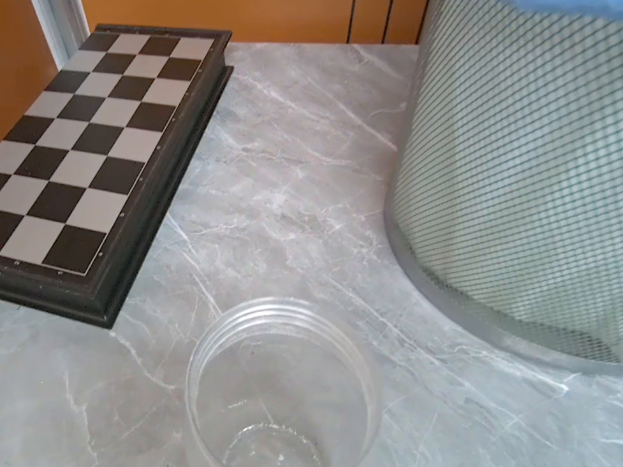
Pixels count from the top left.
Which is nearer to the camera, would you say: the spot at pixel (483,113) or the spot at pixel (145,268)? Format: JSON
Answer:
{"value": "spot at pixel (483,113)"}
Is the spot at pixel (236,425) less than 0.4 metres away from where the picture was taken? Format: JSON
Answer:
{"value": true}
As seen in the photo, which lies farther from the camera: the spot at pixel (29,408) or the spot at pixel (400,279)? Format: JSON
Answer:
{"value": "spot at pixel (400,279)"}
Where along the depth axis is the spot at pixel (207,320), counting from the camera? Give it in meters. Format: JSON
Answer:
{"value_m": 0.286}
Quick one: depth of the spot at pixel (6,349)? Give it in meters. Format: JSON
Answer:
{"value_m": 0.254}
